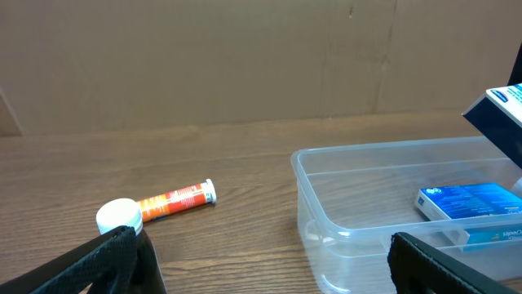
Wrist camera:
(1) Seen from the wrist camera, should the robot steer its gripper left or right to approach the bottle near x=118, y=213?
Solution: Left
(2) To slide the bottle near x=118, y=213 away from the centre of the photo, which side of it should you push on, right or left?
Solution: Right
